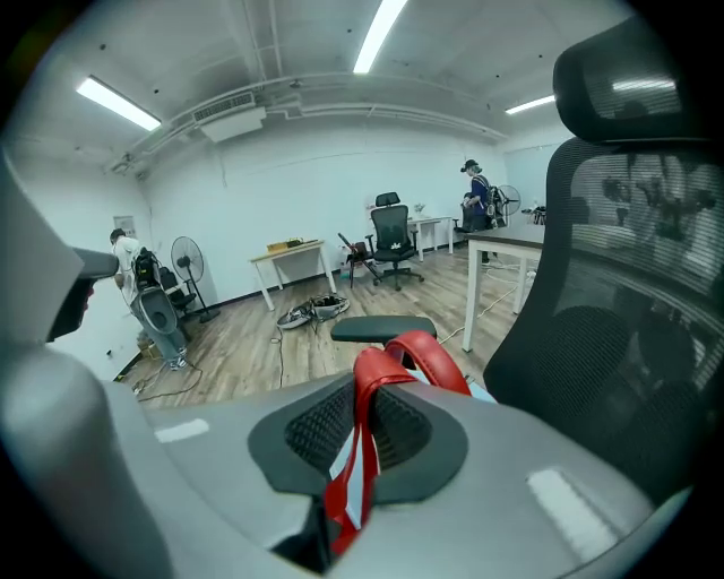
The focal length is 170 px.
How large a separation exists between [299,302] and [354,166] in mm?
2595

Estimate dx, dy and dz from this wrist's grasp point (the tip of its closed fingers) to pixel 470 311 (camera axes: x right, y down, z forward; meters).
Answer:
(0.645, 0.075, 0.795)

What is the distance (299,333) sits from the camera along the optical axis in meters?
1.631

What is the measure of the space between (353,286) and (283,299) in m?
1.154

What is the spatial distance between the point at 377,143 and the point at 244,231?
2969 mm

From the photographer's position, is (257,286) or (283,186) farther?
(257,286)

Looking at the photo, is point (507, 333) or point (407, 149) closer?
point (507, 333)

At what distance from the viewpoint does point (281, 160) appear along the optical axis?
2.382 m

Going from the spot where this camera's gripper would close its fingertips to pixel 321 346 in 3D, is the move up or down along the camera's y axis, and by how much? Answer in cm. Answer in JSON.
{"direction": "down", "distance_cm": 42.9}

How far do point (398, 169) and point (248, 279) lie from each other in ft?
11.951

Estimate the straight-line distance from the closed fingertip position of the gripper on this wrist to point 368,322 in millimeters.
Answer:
304

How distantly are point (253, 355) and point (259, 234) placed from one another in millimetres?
2238

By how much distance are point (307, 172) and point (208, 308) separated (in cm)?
327.1

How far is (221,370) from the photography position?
4.015 ft

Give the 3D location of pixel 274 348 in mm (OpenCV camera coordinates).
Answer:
(-812, 551, 1445)

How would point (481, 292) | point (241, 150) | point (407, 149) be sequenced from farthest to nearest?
1. point (407, 149)
2. point (241, 150)
3. point (481, 292)

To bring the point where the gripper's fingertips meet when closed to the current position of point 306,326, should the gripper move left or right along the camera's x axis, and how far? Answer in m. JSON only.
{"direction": "left", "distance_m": 0.576}

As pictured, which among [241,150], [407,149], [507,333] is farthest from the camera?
[407,149]

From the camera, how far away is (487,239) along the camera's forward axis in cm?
68.8

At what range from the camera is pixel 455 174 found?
3264mm

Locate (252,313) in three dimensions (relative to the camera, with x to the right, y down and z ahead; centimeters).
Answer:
(-161.5, 35.6, 227.7)

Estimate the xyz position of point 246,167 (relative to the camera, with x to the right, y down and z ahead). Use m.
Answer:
(-2.006, -2.124, 2.253)

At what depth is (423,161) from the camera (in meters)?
2.996

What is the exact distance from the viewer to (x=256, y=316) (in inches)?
85.40

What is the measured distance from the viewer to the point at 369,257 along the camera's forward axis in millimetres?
2385

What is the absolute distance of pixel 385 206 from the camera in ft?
7.807
